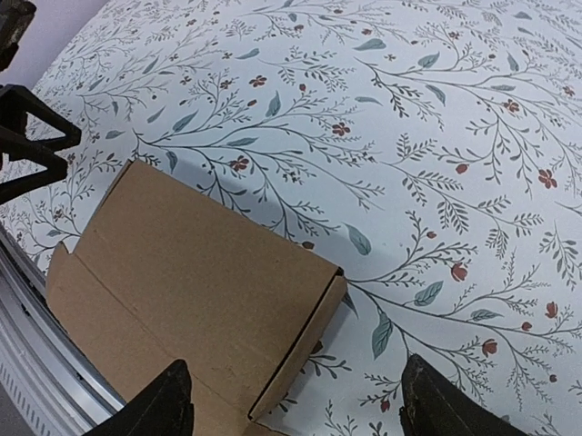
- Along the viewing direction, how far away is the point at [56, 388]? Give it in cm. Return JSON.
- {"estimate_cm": 21.1}
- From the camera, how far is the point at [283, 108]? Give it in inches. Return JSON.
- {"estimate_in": 10.5}
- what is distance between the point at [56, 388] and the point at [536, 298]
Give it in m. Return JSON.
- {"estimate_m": 0.422}
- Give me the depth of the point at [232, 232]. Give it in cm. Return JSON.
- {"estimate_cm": 17.5}
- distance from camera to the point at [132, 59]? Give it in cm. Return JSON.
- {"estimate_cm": 36.9}
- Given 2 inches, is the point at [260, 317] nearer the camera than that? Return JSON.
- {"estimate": false}
